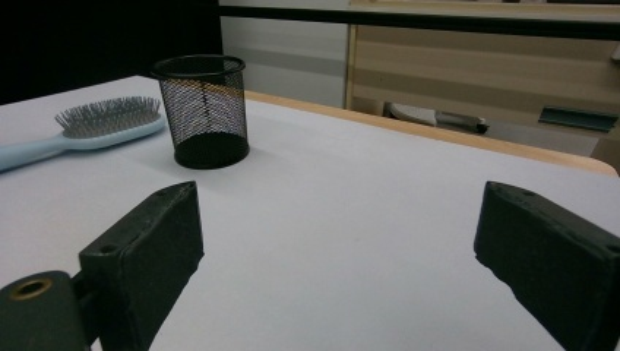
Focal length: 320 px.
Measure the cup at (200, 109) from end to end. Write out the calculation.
Actual span ≈ 12.6 cm
Edges: (197, 54), (205, 168)
Span in pixels = sqrt((205 - 197)^2 + (168 - 54)^2) = 114 px
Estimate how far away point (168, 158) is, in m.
0.35
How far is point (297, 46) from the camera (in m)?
1.54
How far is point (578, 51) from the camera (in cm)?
105.8
